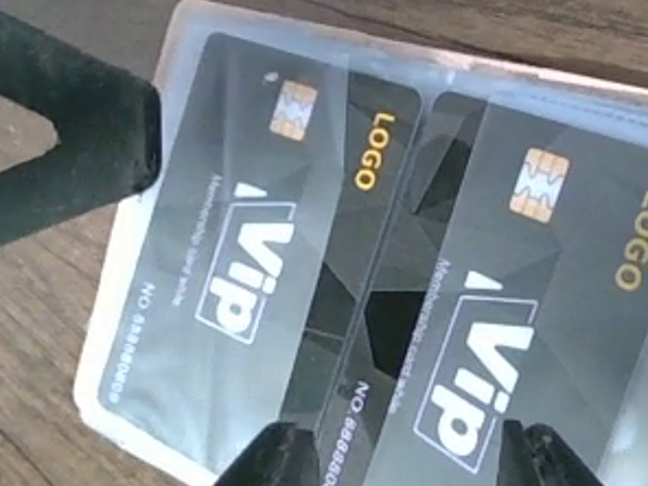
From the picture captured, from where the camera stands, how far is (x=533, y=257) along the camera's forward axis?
136 mm

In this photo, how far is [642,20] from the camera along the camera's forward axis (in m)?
0.14

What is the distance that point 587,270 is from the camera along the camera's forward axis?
0.13 metres

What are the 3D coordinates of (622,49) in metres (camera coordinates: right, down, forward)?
(0.052, -0.034, 0.143)

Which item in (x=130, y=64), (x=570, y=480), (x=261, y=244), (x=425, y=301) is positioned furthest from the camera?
(x=130, y=64)

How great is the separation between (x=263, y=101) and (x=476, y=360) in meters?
0.07

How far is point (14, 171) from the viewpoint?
125mm

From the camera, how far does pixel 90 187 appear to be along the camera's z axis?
4.83 inches

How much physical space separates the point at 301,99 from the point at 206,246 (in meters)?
0.04

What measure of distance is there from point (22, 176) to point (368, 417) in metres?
0.07

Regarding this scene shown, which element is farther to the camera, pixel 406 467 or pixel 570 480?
pixel 406 467

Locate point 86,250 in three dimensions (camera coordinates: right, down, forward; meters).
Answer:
(-0.062, 0.002, 0.233)

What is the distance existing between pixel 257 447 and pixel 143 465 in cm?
13.3

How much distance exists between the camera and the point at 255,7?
0.20m

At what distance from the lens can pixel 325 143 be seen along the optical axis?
16.7cm

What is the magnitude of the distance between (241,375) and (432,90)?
0.223ft

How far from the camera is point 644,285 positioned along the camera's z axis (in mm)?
122

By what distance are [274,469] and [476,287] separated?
0.227 ft

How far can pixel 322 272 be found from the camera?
16.6cm

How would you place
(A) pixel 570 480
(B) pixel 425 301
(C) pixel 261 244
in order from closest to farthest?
1. (A) pixel 570 480
2. (B) pixel 425 301
3. (C) pixel 261 244

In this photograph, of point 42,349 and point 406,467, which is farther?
point 42,349

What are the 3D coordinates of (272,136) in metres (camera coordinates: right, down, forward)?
(-0.010, -0.022, 0.174)

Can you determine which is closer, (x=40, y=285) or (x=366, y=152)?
(x=366, y=152)
